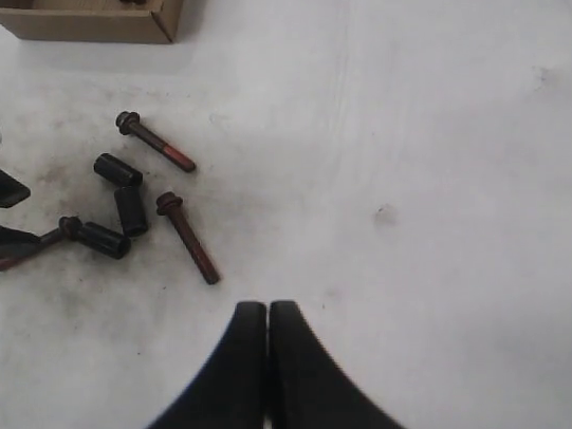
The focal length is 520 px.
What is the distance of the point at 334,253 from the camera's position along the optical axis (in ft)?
1.171

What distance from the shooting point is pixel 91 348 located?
367 millimetres

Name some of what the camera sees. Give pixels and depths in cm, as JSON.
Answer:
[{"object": "box", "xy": [87, 24], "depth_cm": 41.7}]

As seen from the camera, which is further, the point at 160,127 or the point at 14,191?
the point at 160,127

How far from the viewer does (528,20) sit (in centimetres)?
38.3

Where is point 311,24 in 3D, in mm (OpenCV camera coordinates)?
(20, -152, 413)

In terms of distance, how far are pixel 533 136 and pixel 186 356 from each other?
27.7cm

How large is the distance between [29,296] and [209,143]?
177 millimetres

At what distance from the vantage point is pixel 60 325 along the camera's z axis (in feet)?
1.231

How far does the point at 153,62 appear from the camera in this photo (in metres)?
0.427

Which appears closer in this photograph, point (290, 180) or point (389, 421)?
point (389, 421)

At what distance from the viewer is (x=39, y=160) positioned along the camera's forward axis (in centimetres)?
41.9

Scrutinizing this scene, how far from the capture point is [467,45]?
385mm

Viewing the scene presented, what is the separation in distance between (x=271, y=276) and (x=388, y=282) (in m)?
0.079

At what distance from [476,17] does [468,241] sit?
0.172 meters

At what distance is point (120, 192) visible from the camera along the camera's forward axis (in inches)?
14.98

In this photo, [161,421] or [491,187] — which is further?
[491,187]

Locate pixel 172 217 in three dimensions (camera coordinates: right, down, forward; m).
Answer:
(-0.082, 0.002, 0.375)
